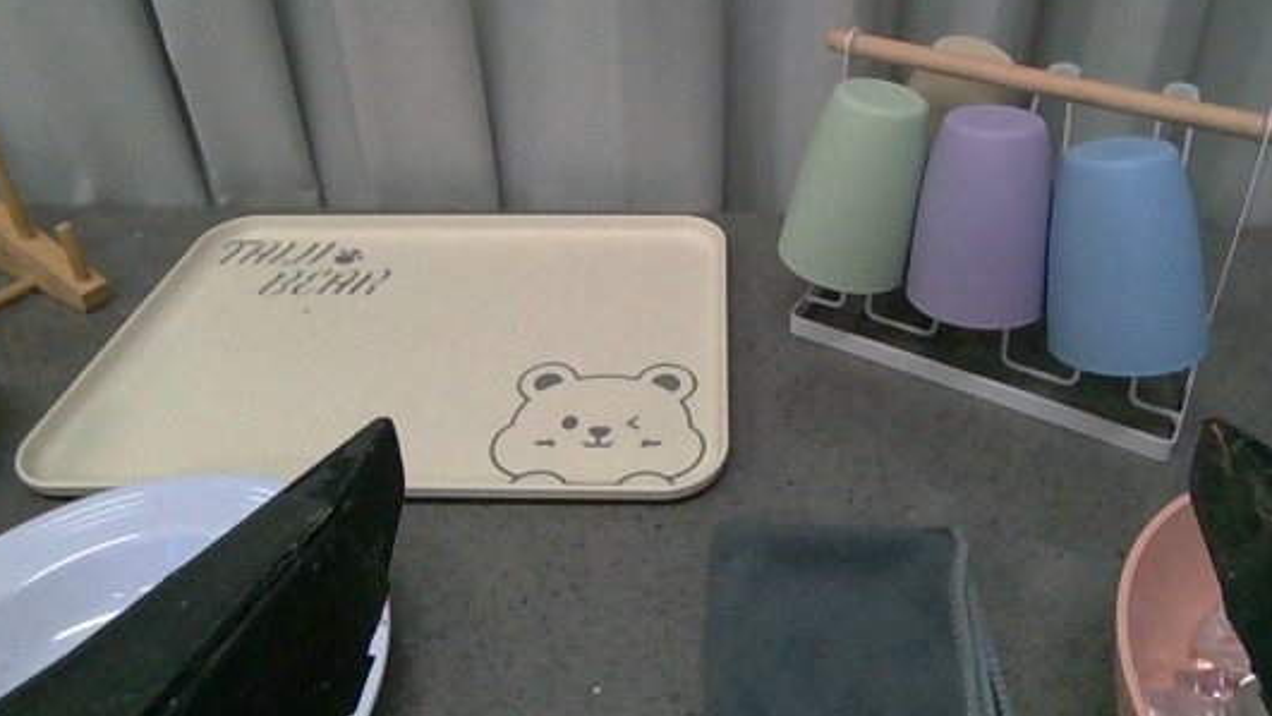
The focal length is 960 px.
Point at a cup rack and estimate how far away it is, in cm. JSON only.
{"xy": [1004, 367], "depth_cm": 56.7}
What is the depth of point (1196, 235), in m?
0.476
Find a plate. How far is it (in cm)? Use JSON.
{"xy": [46, 583], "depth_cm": 41.5}
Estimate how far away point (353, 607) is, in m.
0.088
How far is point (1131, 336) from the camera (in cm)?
47.7
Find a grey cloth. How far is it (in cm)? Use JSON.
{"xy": [851, 666], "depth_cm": 39.7}
